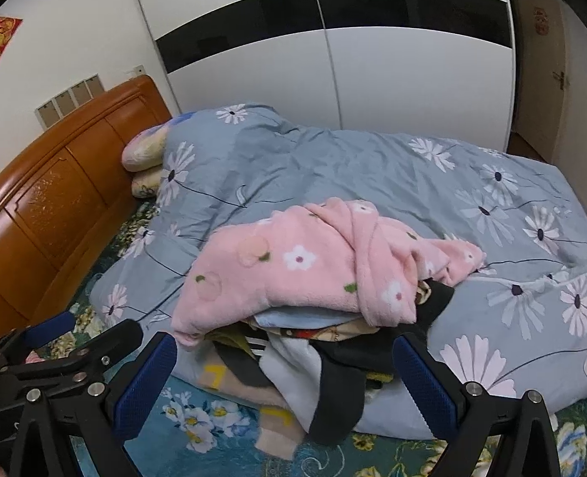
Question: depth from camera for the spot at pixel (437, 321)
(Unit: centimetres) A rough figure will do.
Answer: That's 40 centimetres.

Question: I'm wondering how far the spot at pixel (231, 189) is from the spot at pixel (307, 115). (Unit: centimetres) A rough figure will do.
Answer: About 65 centimetres.

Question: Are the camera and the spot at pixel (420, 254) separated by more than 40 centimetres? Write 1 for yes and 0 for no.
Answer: 0

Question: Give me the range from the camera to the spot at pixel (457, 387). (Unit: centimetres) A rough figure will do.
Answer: It's 7 centimetres away.

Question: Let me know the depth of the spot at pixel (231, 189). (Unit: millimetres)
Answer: Roughly 771 millimetres from the viewpoint.

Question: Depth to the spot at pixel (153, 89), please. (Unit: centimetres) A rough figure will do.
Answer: Somewhere near 112 centimetres.

